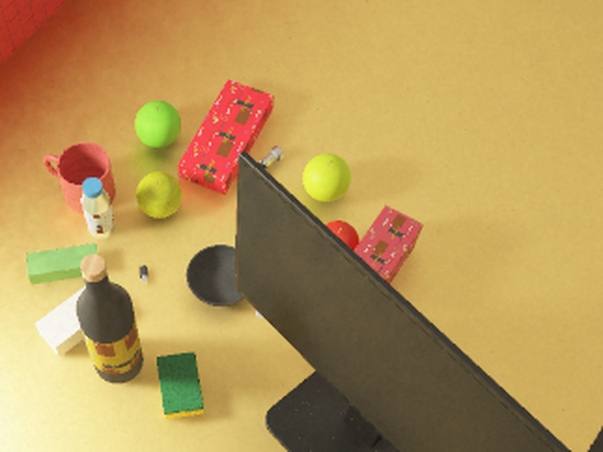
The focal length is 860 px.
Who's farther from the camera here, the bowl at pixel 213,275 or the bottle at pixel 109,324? The bowl.
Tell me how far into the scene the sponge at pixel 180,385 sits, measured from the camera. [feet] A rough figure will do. 4 ft.
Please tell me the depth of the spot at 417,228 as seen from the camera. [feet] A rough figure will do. 4 ft.
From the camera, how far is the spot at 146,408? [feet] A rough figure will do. 4 ft.
